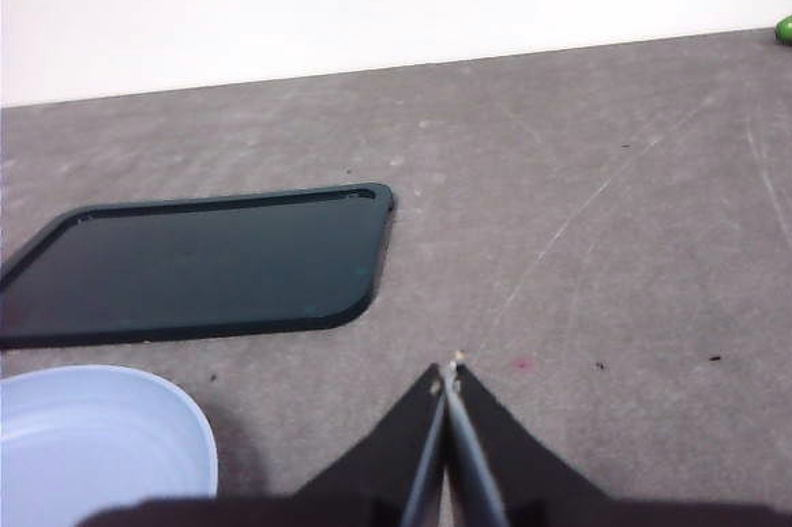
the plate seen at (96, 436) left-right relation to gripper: left
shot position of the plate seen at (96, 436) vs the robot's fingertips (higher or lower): lower
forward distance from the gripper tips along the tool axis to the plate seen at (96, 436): 13.3cm
